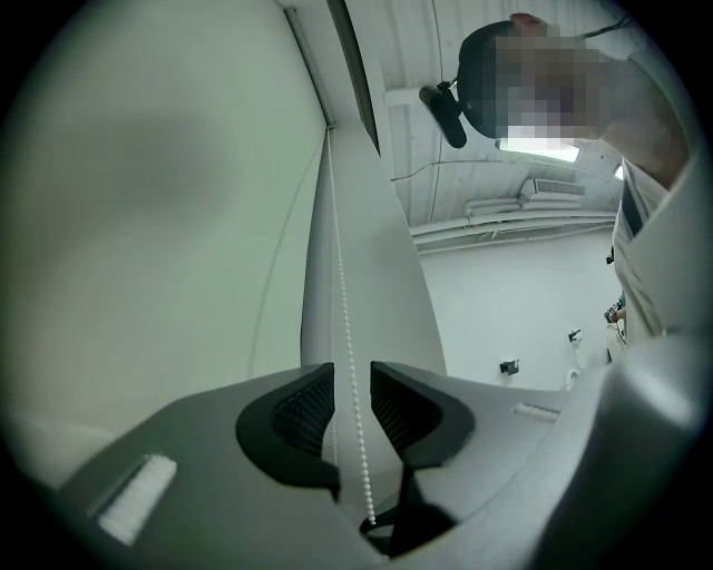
Q: Who's closer to the camera, the spot at (497, 340) or the spot at (419, 140)?
A: the spot at (419, 140)
B: the spot at (497, 340)
A: A
Q: Which one's nearer, the spot at (433, 257) or the spot at (468, 229)?
A: the spot at (468, 229)
B: the spot at (433, 257)
A: A
Q: how far is it the spot at (449, 277) to the spot at (497, 340)
A: 1.7 metres
B: 0.5 metres
C: 0.9 metres
A: C
Q: Estimate the real-world distance between the spot at (468, 229) and the spot at (419, 140).
A: 1.1 metres
B: 0.5 metres
C: 0.8 metres
D: 0.4 metres
A: A
